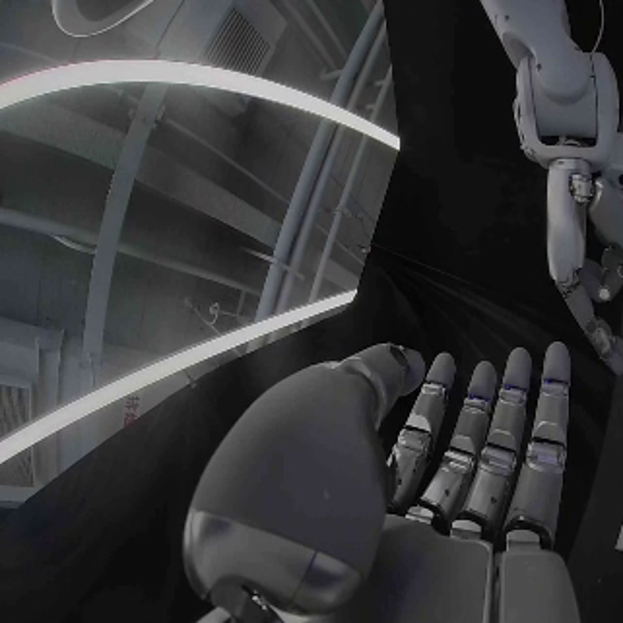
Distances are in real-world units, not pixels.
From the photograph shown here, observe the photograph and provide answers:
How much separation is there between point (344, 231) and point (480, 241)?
2.14 metres

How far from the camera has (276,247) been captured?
266.7cm

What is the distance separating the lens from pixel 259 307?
9.265 ft

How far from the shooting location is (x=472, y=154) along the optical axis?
1.10 metres

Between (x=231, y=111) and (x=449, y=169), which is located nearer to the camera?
(x=449, y=169)

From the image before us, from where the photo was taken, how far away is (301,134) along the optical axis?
2632mm

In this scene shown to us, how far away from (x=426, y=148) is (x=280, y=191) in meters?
1.64

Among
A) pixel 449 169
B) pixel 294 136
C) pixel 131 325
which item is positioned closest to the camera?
pixel 449 169

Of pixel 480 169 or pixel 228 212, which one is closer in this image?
pixel 480 169

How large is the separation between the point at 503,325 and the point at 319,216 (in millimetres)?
2257

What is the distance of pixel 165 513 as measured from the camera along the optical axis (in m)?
0.49

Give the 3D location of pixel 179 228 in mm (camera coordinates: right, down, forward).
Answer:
(-1083, -562, 2055)

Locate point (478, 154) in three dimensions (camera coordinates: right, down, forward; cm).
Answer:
(78.6, -65.4, 107.8)

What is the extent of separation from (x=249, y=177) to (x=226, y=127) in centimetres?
43.3

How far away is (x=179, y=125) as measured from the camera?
1.79 meters

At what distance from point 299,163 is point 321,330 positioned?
195.8 centimetres

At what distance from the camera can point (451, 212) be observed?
3.938ft

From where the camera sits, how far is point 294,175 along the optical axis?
2.72m

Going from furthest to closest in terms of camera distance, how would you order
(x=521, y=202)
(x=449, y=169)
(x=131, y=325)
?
1. (x=131, y=325)
2. (x=449, y=169)
3. (x=521, y=202)

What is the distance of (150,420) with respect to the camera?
0.70 m

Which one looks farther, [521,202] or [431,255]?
[431,255]

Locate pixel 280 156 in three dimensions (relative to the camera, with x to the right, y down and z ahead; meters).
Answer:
(-0.333, -1.237, 2.539)

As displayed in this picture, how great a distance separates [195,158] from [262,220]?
0.78 m
